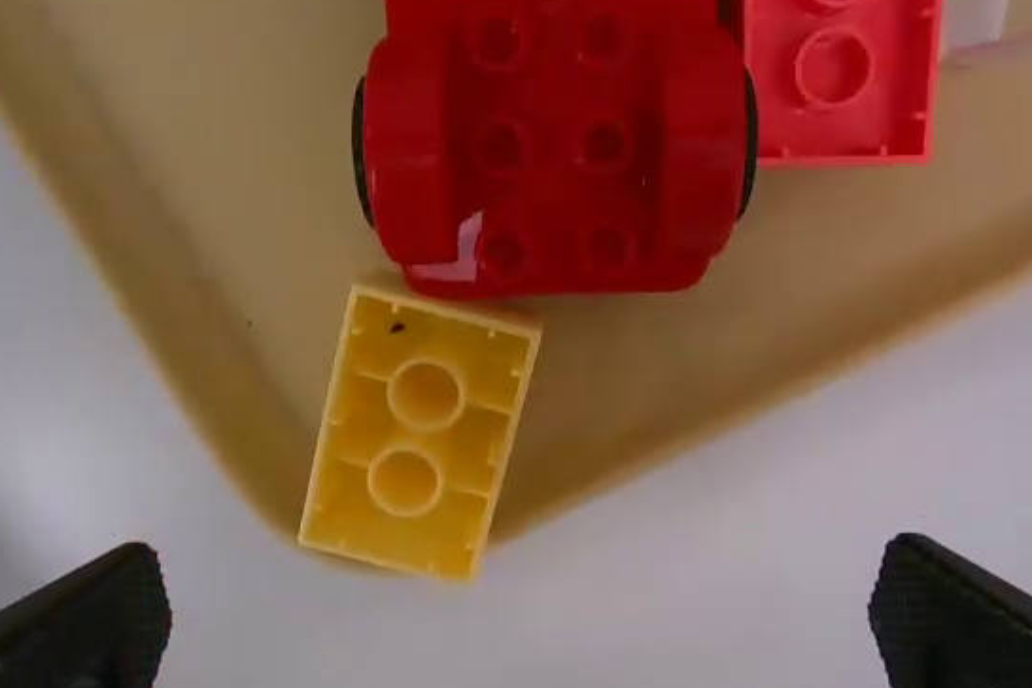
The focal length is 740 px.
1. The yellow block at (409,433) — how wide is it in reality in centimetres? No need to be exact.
3
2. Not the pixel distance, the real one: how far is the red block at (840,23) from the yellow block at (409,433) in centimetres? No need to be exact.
10
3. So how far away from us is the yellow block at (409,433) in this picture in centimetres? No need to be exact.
13
